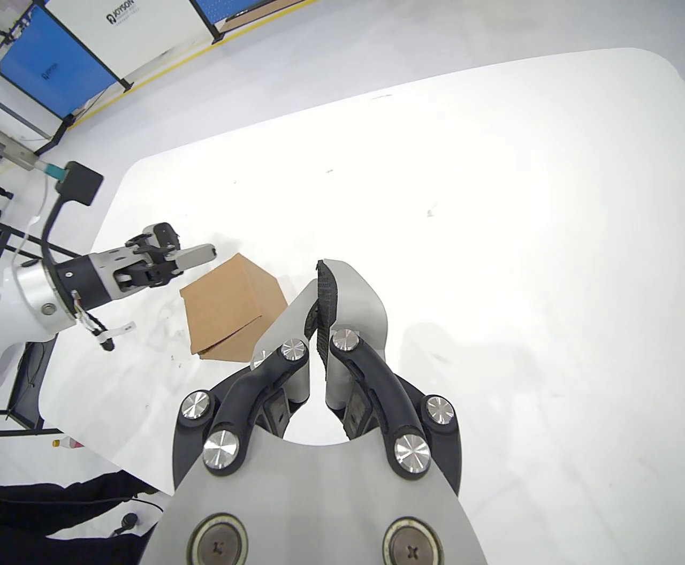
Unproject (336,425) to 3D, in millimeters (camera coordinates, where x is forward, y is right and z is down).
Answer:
(257, 9, 152)

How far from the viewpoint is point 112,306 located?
457 millimetres

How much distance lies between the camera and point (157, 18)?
2.060 meters

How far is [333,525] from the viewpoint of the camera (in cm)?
4.7

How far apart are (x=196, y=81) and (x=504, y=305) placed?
2767 mm

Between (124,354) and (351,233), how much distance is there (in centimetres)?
40.3

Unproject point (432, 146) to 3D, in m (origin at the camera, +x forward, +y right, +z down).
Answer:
(0.325, 0.136, -0.167)

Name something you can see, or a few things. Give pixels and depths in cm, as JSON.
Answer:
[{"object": "carton", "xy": [230, 311], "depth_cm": 26.4}]

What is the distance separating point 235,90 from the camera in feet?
5.989

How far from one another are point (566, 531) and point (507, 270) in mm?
216

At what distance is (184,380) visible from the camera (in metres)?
0.346

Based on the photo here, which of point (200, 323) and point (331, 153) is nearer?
point (200, 323)

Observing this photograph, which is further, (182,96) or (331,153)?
(182,96)

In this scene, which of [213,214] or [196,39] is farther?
[196,39]

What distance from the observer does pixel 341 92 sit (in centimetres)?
146.4

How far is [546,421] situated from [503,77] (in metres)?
0.410

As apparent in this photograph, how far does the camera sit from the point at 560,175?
0.829ft

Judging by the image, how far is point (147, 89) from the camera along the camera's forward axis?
234.8 centimetres
